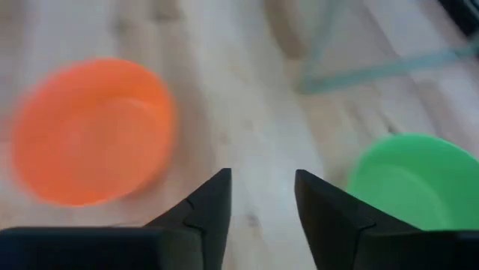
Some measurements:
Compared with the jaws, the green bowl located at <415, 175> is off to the right.
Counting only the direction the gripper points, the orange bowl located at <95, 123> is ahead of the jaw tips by 11.8cm.
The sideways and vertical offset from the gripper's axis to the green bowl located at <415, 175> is 13.2cm right and 4.4cm down.
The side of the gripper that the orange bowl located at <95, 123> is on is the left.
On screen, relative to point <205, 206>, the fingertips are higher.
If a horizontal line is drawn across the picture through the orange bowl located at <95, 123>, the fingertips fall below it.
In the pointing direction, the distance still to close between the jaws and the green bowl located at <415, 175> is 7.9cm.
